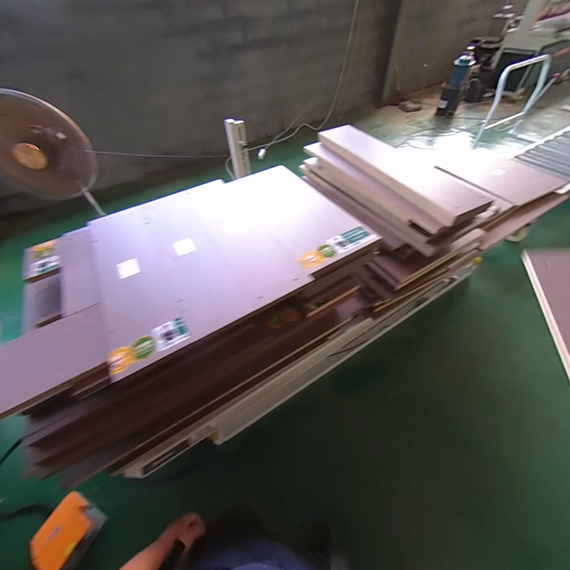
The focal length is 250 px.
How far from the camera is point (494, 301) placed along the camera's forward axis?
179.0 centimetres

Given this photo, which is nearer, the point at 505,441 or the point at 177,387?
the point at 177,387

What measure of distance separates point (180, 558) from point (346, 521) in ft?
3.697

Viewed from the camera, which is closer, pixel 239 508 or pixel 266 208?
pixel 266 208

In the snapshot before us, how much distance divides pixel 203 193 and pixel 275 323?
0.541 m

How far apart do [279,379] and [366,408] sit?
68.4 cm

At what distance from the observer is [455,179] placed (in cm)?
157.4

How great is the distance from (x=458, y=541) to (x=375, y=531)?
345 mm

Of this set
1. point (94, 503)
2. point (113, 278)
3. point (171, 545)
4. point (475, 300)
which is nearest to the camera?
point (171, 545)

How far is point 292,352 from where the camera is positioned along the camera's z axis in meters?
0.807

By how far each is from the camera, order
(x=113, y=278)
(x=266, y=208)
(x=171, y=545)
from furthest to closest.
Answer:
(x=266, y=208), (x=113, y=278), (x=171, y=545)

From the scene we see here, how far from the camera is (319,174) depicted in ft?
3.531

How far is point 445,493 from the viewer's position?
45.72 inches

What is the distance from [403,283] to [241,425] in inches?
40.69

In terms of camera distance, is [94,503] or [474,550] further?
[94,503]

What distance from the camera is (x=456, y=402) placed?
1303 mm

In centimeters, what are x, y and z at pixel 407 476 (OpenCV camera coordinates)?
(62.3, 96.9, 125.9)

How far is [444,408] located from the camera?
130.8cm

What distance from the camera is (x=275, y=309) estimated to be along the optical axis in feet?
2.284

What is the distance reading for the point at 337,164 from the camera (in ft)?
3.248

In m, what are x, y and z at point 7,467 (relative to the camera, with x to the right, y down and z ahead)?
(-1.373, 0.904, 1.232)

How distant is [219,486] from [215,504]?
7.7cm

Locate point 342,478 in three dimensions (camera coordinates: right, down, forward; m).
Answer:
(0.306, 1.037, 1.334)
